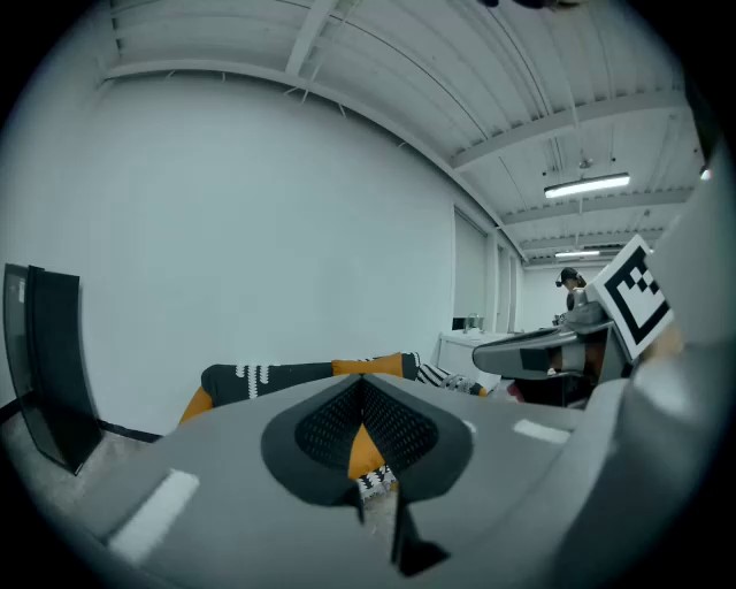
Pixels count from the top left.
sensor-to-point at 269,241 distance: 90.4 centimetres.
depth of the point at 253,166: 82.0 centimetres.
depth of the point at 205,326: 70.9 centimetres.
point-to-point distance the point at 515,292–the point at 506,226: 208.1 centimetres.
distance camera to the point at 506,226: 287.7 centimetres.
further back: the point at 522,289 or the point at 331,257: The point at 522,289.
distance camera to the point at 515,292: 389.3 centimetres.
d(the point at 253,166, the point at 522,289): 688.8 centimetres.
